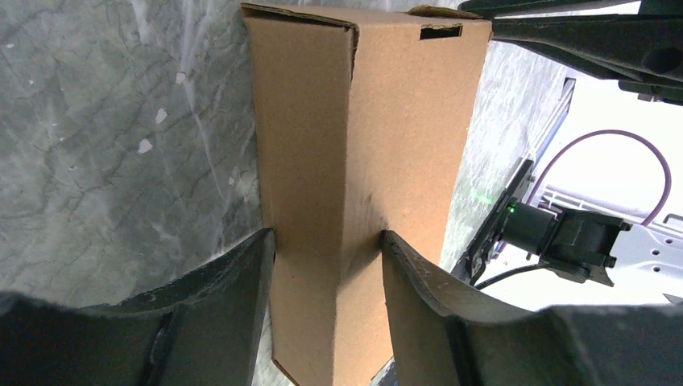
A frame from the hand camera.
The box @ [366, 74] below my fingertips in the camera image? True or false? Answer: False.
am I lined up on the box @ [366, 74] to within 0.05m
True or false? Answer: false
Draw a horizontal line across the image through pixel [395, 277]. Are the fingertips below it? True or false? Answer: False.
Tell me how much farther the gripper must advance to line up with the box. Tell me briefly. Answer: 0.005m forward.
